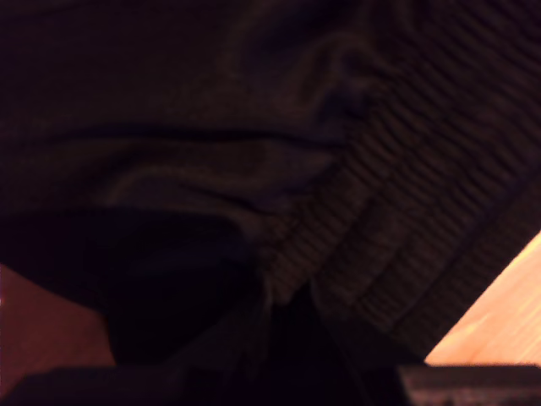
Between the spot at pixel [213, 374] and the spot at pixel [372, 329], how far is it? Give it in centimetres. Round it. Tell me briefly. Just about 4 centimeters.
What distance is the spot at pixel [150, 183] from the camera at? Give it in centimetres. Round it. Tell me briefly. 11 centimeters.
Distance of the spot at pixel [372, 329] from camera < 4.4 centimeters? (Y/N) N
